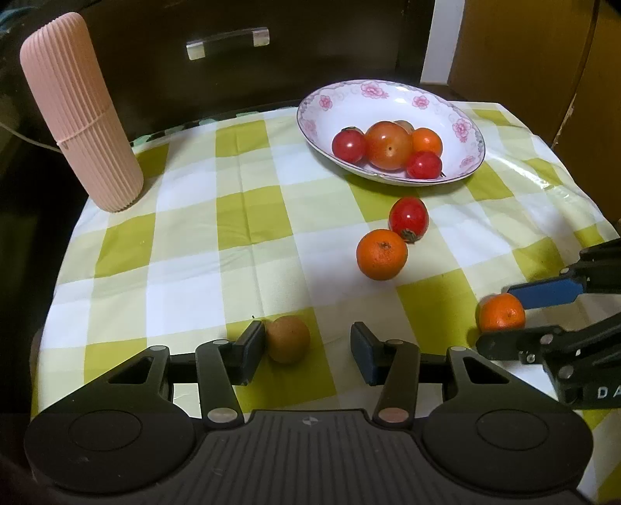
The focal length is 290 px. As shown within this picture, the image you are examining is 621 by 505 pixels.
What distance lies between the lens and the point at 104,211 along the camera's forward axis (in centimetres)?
23.4

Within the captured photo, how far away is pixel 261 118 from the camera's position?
302mm

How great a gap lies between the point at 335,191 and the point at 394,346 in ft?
0.536

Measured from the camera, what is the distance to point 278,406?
14.8 cm

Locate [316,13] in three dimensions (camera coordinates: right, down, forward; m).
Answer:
(0.008, -0.294, 0.247)

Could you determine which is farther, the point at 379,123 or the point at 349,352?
the point at 379,123

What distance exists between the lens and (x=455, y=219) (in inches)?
8.70

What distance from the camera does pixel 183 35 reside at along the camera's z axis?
0.732 ft

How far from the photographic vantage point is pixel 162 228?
0.717 feet

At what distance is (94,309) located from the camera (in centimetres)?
17.6

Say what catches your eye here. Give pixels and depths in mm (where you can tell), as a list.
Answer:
- drawer handle (227, 42): 238 mm
- flowered bowl (388, 103): 298 mm
- red tomato (409, 219): 193 mm
- tall pink ribbed container (79, 112)
- small brown fruit (288, 339): 151 mm

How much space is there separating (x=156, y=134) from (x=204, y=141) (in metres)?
0.089

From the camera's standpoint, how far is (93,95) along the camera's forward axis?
146 millimetres

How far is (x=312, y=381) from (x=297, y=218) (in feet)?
0.400

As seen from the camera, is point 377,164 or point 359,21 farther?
point 359,21

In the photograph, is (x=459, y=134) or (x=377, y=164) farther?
(x=459, y=134)

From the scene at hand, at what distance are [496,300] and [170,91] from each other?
1.265 ft

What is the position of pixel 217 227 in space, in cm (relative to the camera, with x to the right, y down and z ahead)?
(-7.3, -2.8, 21.8)
